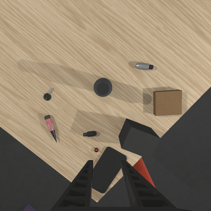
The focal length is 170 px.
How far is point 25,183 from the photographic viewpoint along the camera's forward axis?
161.2cm

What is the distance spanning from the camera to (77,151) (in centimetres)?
57.0

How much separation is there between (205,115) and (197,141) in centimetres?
23.7

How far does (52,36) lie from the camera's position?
0.505 meters

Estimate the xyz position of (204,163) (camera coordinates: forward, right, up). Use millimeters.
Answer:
(1592, 879, -522)

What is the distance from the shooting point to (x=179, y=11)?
0.500 m

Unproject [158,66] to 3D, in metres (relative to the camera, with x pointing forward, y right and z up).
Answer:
(0.526, 0.160, 0.117)

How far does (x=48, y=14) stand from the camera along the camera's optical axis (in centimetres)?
49.5

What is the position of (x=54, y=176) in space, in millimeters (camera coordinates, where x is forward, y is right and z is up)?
(1602, -493, -682)

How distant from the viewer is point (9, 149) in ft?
5.085

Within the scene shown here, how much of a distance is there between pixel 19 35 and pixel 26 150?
1322 mm

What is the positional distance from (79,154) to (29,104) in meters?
0.236

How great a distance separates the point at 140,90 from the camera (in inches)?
21.17

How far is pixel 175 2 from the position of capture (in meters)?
0.496

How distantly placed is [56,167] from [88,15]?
503 mm

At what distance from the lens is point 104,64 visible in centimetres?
52.2
